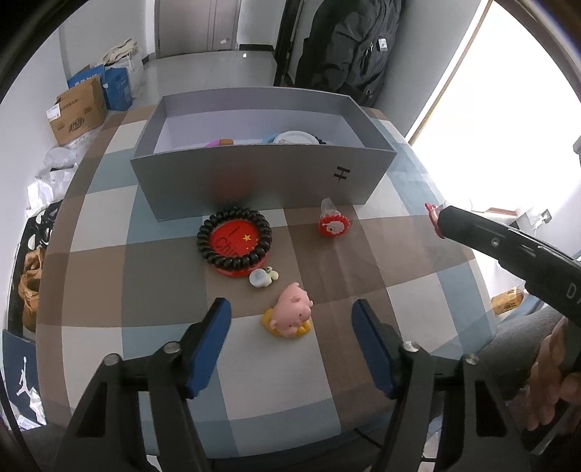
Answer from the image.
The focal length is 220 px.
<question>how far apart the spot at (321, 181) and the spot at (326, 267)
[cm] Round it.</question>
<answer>I get 6 cm.</answer>
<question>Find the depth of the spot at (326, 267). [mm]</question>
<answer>Maybe 158 mm.</answer>
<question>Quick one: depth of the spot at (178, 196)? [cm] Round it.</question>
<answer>Depth: 13 cm.</answer>
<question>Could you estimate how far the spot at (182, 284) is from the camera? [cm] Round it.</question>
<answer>That's 13 cm.</answer>
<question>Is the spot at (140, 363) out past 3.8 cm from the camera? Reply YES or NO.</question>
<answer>YES</answer>
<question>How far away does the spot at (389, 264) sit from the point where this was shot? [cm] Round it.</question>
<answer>Approximately 17 cm.</answer>
